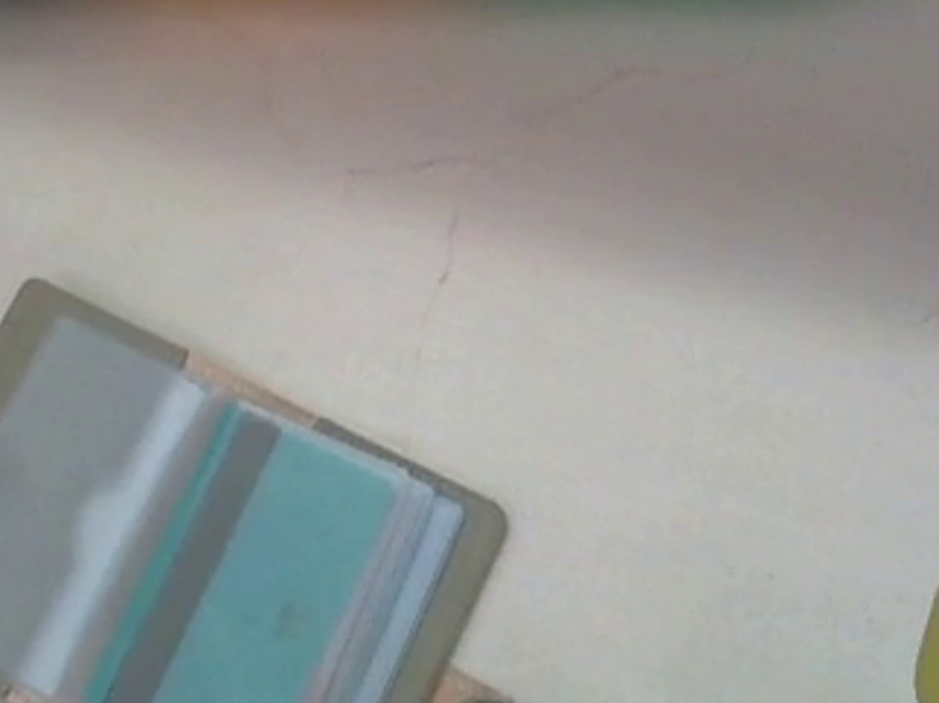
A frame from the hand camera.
Input: As seen from the wrist camera, should the card holder near column 175, row 599 be pushed left or right so that it lines up with the gripper?
Output: right
Input: State whether the gripper appears to the left or right of the teal card near column 274, row 614 in the photo.
Output: right
